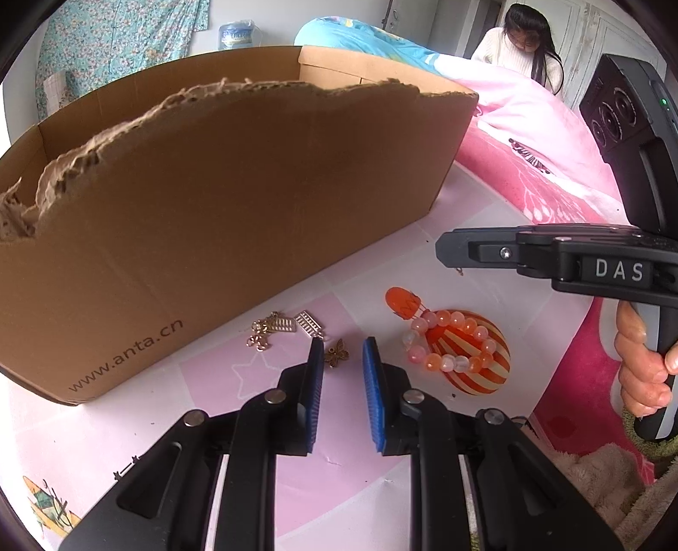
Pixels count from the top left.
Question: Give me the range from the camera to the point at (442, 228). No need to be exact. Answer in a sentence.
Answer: Measured from the camera, the point at (442, 228) is 207mm away.

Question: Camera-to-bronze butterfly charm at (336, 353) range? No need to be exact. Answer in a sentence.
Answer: The camera sees the bronze butterfly charm at (336, 353) at a depth of 128mm.

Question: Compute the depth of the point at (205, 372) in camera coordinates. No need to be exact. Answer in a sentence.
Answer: The estimated depth of the point at (205, 372) from the camera is 110mm.

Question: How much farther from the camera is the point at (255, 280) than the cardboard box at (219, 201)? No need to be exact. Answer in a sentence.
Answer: The distance from the camera to the point at (255, 280) minus the distance to the cardboard box at (219, 201) comes out to 44mm.

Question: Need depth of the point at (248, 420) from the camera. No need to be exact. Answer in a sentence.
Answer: The distance between the lens and the point at (248, 420) is 63mm.

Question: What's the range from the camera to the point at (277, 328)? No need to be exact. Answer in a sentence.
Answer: From where the picture was taken, the point at (277, 328) is about 130mm away.

